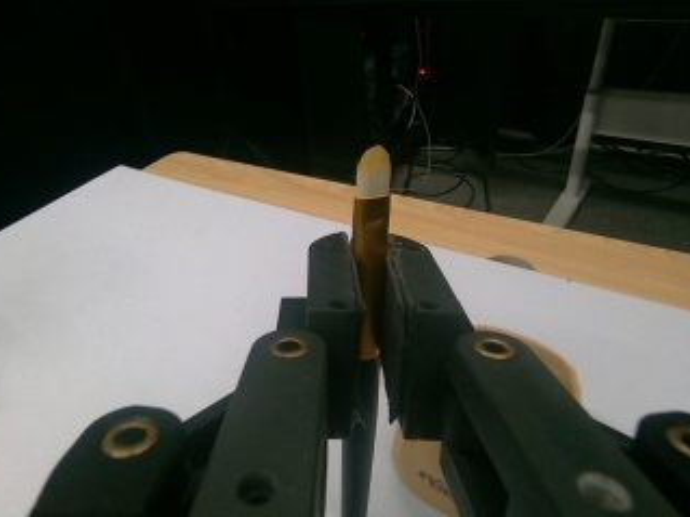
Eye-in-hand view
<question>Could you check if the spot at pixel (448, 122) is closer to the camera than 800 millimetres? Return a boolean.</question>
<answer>false</answer>
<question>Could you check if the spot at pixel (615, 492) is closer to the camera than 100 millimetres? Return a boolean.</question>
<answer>true</answer>
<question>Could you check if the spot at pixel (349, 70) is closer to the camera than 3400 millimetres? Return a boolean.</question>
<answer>true</answer>
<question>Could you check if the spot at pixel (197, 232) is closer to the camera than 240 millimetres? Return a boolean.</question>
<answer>false</answer>
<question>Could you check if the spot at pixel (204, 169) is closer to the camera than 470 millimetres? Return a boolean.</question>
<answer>false</answer>
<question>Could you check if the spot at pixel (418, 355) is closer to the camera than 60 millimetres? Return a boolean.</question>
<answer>false</answer>
